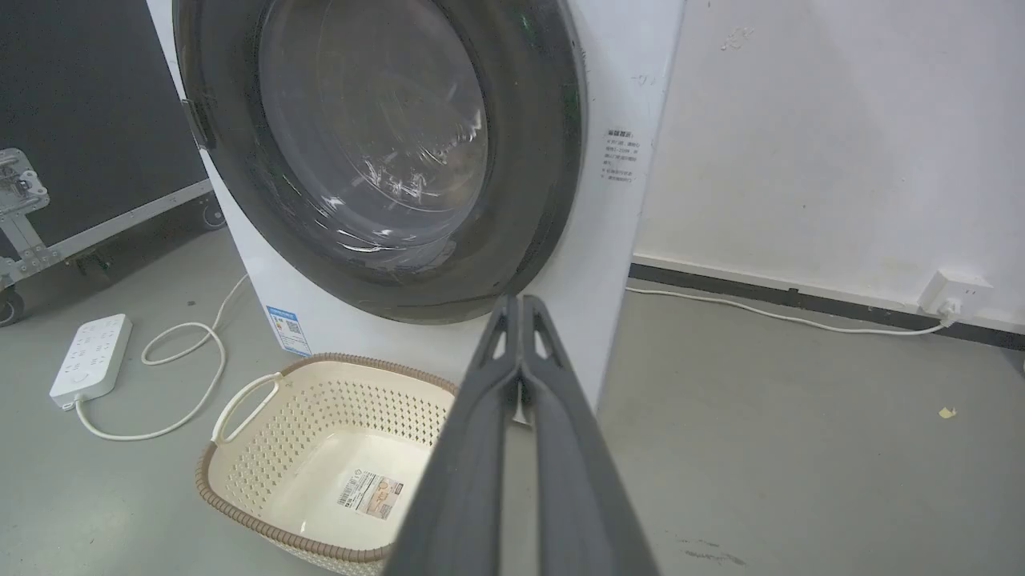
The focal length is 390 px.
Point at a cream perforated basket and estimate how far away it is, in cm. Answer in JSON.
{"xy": [311, 474], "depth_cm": 59.2}
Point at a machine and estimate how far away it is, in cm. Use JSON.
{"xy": [425, 130], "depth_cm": 46.1}
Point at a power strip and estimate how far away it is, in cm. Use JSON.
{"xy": [90, 366], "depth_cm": 73.6}
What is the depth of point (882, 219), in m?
0.78
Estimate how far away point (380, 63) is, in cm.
43.2
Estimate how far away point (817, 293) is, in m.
0.88
